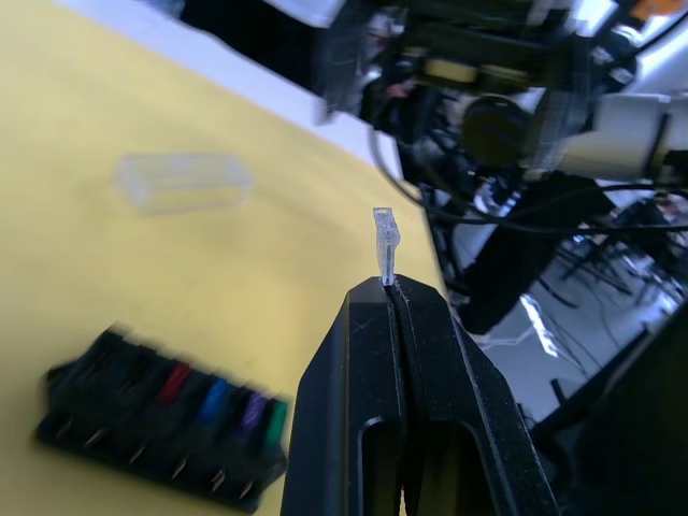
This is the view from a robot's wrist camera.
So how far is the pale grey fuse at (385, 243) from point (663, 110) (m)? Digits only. 0.307
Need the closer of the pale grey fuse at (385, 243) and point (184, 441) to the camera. pale grey fuse at (385, 243)
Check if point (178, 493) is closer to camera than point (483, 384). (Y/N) N
